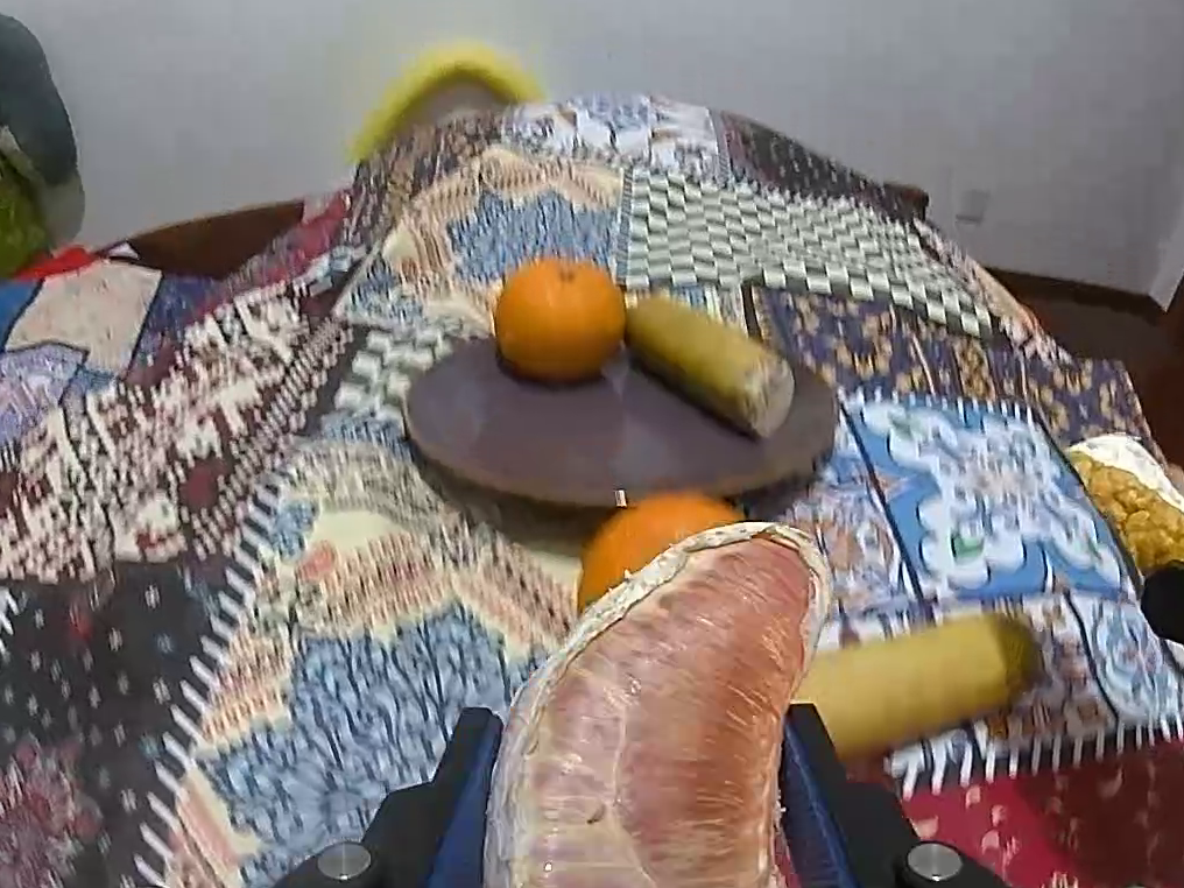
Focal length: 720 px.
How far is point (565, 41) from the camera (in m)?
1.14
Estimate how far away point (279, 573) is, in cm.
23.3
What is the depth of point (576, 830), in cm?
9.1
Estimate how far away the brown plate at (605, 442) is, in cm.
30.0
